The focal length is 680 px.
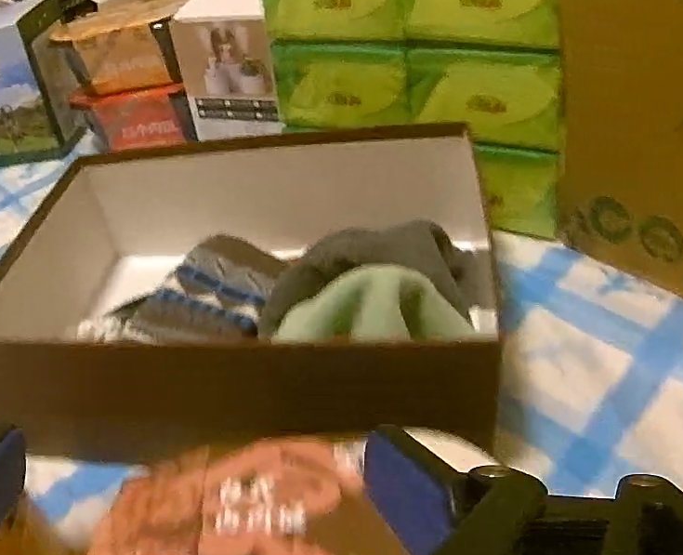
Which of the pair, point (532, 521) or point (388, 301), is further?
point (388, 301)

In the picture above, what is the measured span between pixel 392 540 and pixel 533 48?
1.264 ft

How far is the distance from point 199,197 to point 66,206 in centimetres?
11.6

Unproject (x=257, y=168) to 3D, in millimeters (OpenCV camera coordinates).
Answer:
(-69, -91, 575)

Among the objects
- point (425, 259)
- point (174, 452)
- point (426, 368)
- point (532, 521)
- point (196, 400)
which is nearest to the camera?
point (532, 521)

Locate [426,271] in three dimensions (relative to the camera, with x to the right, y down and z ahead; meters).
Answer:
(0.058, -0.004, 0.470)

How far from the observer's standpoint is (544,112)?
21.17 inches

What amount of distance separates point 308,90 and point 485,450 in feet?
1.211

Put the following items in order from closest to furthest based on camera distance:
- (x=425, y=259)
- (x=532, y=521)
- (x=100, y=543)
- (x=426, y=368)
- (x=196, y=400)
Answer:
(x=532, y=521) < (x=100, y=543) < (x=426, y=368) < (x=196, y=400) < (x=425, y=259)

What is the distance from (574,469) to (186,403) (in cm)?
24.4

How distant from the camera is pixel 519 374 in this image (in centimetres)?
47.9

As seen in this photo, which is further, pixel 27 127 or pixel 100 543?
pixel 27 127

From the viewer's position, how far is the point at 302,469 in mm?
338

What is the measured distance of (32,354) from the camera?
38.6 centimetres

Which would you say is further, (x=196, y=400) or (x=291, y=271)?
(x=291, y=271)

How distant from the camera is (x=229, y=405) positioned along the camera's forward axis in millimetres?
387

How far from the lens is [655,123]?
0.456 meters

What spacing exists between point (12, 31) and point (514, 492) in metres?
0.853

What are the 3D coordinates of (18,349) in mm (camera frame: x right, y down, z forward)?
(-193, 44, 385)

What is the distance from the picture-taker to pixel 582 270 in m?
0.547

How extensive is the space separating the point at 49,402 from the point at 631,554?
1.339 ft

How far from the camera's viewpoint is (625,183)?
0.507 metres

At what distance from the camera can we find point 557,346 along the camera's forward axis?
494 millimetres
